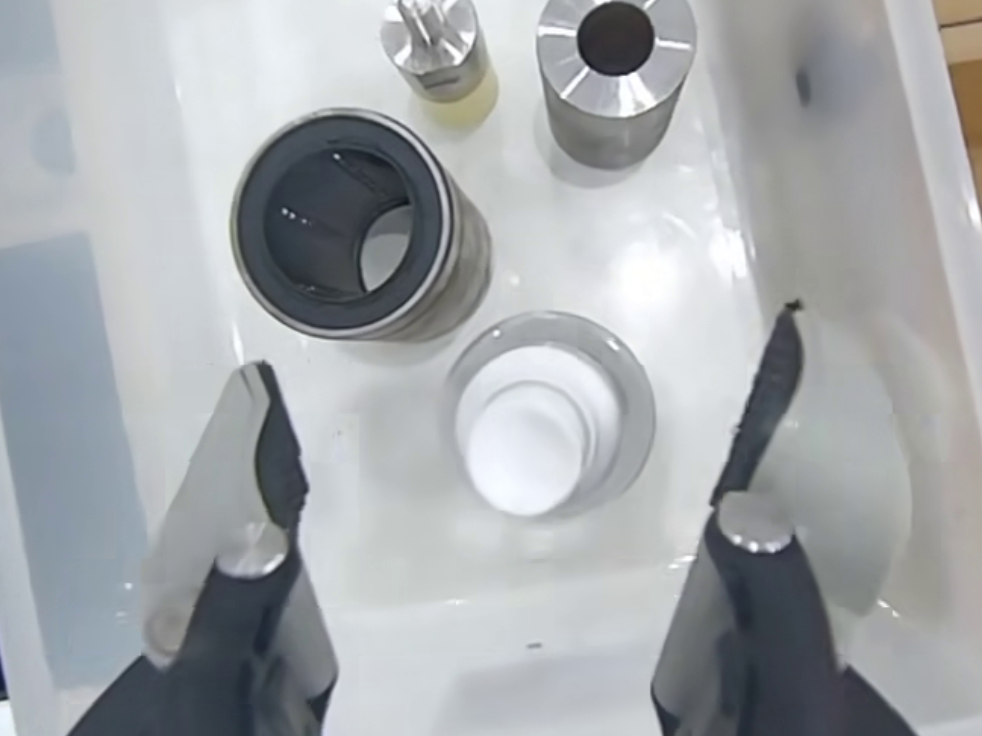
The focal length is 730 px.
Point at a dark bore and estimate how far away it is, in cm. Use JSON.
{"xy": [612, 58], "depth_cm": 17.3}
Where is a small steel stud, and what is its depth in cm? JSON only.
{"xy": [437, 44], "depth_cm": 17.9}
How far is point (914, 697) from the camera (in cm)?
12.9
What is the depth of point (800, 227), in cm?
19.2
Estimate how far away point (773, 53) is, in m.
0.186
